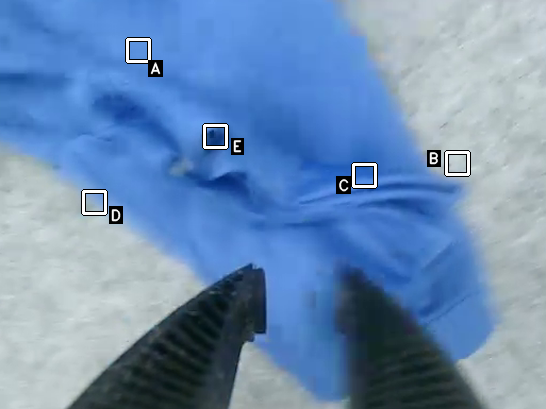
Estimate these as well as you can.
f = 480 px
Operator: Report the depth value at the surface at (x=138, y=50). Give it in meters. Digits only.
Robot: 0.166
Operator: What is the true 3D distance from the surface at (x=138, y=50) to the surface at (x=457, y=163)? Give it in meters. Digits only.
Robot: 0.122
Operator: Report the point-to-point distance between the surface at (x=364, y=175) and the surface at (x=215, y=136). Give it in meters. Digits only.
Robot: 0.055
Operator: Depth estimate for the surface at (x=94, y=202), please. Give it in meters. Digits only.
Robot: 0.185
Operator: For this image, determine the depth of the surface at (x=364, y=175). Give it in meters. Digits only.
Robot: 0.175
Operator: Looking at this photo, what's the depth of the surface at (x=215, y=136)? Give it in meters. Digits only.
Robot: 0.166
